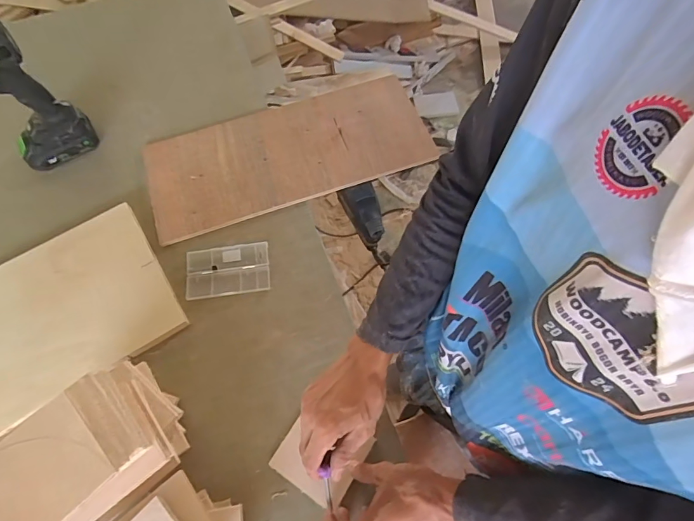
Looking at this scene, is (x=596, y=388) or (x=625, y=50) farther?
(x=596, y=388)

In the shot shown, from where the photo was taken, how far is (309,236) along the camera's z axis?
673mm

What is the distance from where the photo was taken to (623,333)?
253 mm

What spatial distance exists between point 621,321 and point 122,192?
756mm

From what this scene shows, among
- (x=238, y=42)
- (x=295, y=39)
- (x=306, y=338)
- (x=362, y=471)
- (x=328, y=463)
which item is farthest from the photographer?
(x=295, y=39)

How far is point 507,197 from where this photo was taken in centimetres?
33.0

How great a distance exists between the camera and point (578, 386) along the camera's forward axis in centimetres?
29.7

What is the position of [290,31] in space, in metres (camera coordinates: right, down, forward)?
(-0.191, -0.770, 1.394)

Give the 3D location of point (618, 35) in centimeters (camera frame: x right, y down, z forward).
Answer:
(15.1, -12.5, 23.1)

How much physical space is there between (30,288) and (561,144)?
2.381ft

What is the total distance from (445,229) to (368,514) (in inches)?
12.25

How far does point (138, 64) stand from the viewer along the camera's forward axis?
3.356ft

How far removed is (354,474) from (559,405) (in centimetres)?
27.9

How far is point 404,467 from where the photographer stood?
0.458m

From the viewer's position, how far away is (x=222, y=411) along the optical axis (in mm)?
567

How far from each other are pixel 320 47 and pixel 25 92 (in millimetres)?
1072

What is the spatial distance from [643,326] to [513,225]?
126 millimetres

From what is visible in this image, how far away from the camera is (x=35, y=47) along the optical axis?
2.973 feet

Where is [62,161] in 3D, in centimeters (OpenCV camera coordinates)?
(-50.6, -17.6, 73.7)

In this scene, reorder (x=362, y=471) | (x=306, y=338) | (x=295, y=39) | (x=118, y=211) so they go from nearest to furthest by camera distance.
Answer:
(x=362, y=471), (x=306, y=338), (x=118, y=211), (x=295, y=39)

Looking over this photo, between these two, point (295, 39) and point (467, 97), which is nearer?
point (295, 39)

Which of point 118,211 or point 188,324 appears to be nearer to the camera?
point 188,324

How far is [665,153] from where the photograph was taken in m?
0.198
